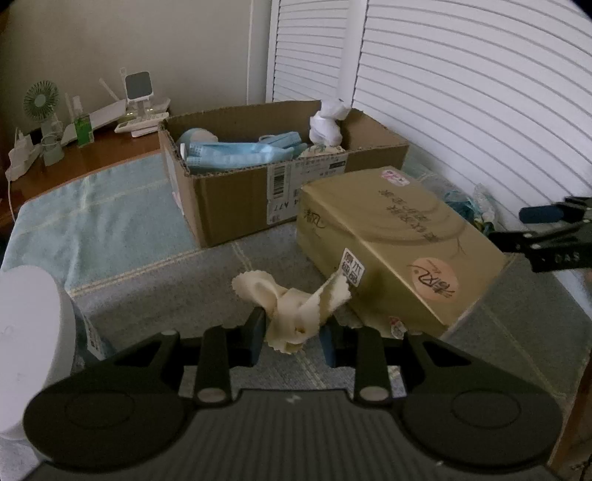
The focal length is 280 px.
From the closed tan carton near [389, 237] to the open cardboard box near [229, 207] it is 0.114 metres.
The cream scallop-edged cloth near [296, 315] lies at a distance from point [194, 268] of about 0.107 metres.
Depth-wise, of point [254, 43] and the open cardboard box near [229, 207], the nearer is the open cardboard box near [229, 207].
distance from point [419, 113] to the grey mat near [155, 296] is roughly 0.423 metres
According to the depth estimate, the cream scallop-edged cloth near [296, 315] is 0.128 metres from the camera.
